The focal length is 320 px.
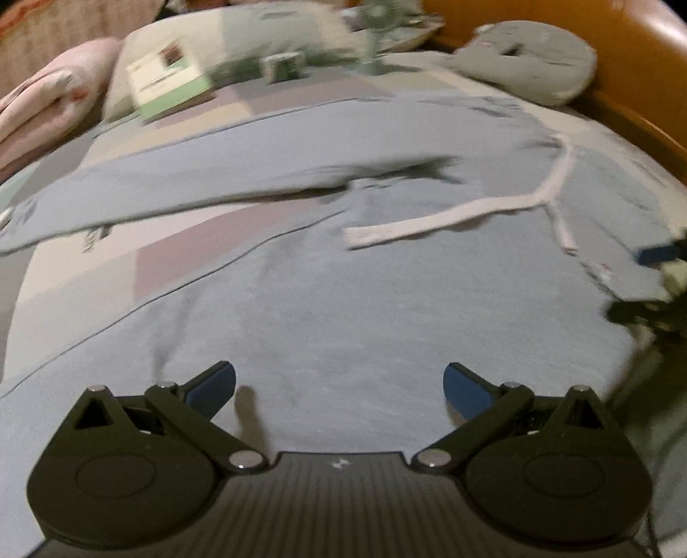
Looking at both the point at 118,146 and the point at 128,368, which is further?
the point at 118,146

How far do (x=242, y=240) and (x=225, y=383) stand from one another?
0.486ft

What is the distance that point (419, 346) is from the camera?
17.8 centimetres

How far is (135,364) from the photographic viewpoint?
0.568 feet

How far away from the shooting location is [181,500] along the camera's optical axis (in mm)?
45

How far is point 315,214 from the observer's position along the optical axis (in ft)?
0.85

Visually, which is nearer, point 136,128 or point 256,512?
point 256,512

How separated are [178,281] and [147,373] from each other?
7.5cm

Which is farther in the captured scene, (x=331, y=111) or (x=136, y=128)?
(x=136, y=128)

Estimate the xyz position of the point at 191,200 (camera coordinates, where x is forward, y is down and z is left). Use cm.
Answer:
(29.5, -9.3, 15.2)

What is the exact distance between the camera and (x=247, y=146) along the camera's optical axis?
368 mm

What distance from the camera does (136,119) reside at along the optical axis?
1.808ft

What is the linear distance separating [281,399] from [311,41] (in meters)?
0.79

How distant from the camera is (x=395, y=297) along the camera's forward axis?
20.1cm

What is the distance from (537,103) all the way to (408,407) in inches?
27.05

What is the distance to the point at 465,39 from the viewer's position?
748 mm

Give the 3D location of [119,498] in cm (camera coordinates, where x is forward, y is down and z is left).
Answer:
(4.0, 3.9, 4.1)

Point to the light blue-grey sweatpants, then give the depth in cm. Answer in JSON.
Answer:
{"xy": [365, 309], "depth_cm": 19.6}
